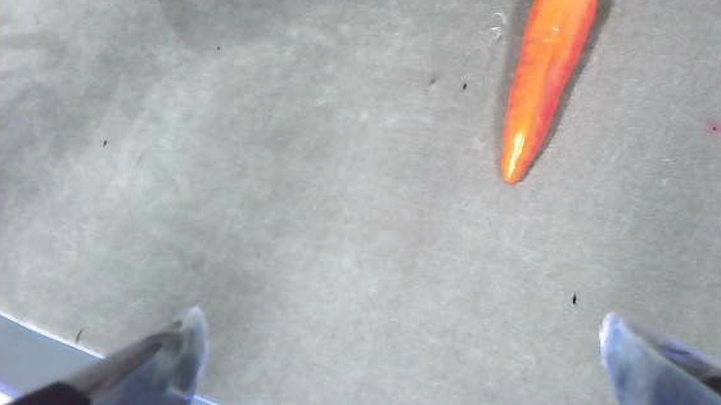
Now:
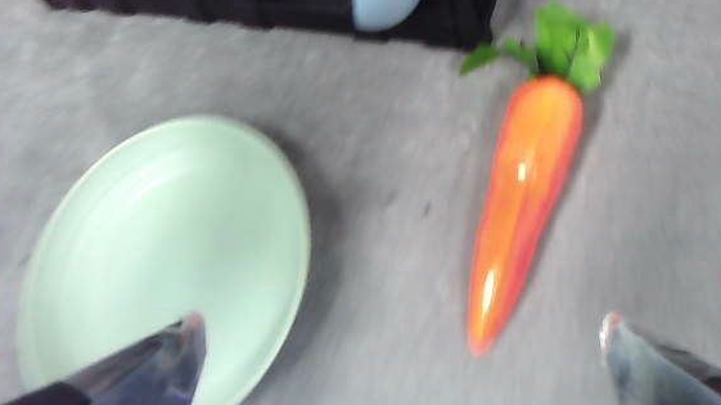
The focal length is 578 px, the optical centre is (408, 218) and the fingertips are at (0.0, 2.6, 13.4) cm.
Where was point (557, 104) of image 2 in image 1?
out of view
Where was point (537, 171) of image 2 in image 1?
[561, 40]
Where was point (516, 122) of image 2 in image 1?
[543, 4]
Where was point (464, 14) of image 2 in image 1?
out of view
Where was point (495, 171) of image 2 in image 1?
[525, 44]
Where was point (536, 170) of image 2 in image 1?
[560, 39]
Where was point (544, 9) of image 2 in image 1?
out of view
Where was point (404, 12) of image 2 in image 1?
out of view
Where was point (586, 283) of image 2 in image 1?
[598, 134]
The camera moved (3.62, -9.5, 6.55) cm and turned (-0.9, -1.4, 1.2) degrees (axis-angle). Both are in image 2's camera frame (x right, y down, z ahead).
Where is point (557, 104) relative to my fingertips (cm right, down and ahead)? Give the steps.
Same point in image 1: out of view, so can't triangulate
Estimated depth ≈ 29.3 cm
Right of the camera = (x - centre x) · depth / focal length = (557 - 408) · 29.3 / 578 = 7.6 cm
Down from the camera = (y - centre y) · depth / focal length = (104 - 218) · 29.3 / 578 = -5.8 cm
From the fingertips = (right, down, depth) - fingertips = (7.6, -5.8, 29.3) - (0.0, 2.6, 13.4) = (7.6, -8.4, 15.9) cm
Between the fingers? no
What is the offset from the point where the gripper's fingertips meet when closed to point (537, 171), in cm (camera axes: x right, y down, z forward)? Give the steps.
Same point in image 1: (561, 40)
Lens distortion: small
Without the rotation = (561, 40) rotated by (0.9, 1.4, -1.2) degrees = (573, 25)
Disparity in y = 25 - 171 = -146 px
Pixels from centre = 25 - 218 = -193 px
Depth = (focal length · move down - pixels from centre · move ahead) / disparity = (578 · (-9.5) - (-193) · 6.55) / (-146) = (-5491 - (-1264.15)) / (-146) = -4226.85 / (-146) = 29.0 cm
Right of the camera = (x - centre x) · depth / focal length = (537 - 408) · 29.0 / 578 = 6.5 cm
Down from the camera = (y - centre y) · depth / focal length = (171 - 218) · 29.0 / 578 = -2.4 cm
From the fingertips = (right, down, depth) - fingertips = (6.5, -2.4, 29.0) - (0.0, 2.6, 13.4) = (6.5, -5.0, 15.6) cm
Between the fingers? no
